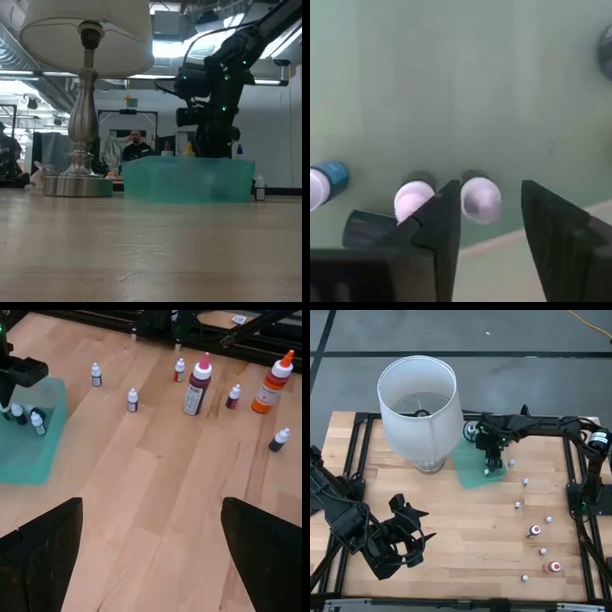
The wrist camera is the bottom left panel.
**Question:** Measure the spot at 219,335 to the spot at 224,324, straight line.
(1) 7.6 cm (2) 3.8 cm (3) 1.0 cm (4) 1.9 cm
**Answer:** 1

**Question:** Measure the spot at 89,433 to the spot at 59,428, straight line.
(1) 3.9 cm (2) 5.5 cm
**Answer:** 2

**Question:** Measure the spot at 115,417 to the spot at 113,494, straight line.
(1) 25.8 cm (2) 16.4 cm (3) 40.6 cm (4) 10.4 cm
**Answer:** 2

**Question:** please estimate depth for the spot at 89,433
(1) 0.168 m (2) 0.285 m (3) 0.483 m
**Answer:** 3

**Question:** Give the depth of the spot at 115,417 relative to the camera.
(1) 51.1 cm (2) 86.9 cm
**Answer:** 1

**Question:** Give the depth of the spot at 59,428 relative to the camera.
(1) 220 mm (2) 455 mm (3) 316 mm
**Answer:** 2

